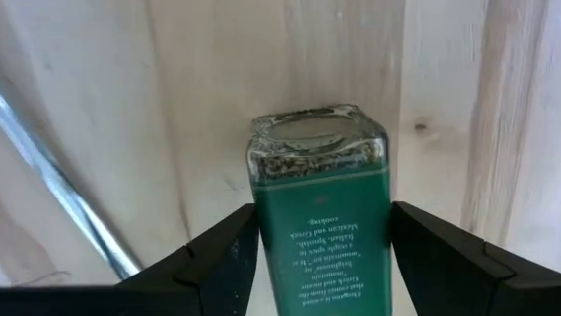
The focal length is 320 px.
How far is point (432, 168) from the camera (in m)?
0.144
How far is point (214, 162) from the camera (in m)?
0.134
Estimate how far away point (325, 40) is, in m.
0.119
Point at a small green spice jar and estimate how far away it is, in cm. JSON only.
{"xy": [318, 147], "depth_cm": 8.7}
